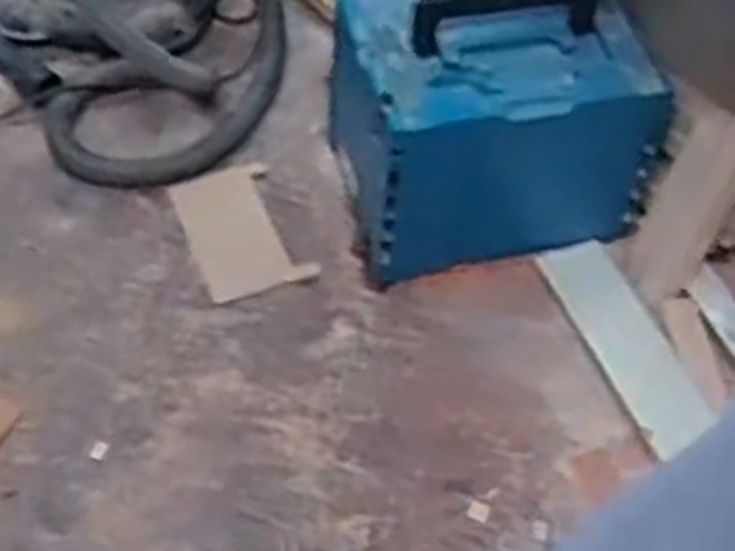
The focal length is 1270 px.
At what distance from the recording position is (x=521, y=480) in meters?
1.631

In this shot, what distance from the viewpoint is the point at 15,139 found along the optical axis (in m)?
1.913

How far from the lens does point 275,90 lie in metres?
2.068

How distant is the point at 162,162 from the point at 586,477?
0.774 m

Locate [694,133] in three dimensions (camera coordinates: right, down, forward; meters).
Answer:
(0.442, -0.192, 1.692)

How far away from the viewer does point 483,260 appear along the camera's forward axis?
5.926ft

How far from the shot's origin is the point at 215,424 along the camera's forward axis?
64.52 inches

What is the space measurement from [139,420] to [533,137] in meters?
0.630

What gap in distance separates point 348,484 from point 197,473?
19.0 centimetres

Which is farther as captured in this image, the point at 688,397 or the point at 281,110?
the point at 281,110

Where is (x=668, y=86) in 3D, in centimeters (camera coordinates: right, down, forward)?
(39.5, -24.8, 164.1)

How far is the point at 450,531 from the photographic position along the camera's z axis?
1.589 metres

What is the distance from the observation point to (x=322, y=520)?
5.189 ft

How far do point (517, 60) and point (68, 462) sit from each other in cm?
76.6

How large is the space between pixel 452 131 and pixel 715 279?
423mm

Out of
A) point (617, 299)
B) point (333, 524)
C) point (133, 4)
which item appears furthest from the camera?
point (133, 4)

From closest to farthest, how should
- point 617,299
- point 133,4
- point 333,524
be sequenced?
point 333,524 → point 617,299 → point 133,4

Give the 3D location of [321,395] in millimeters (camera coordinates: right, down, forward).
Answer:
(-60, 158, 1680)

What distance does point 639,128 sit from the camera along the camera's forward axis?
1.678 meters

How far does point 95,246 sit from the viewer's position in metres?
1.813

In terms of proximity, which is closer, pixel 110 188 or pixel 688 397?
pixel 688 397

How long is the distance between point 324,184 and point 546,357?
17.04 inches

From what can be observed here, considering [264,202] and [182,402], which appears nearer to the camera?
[182,402]
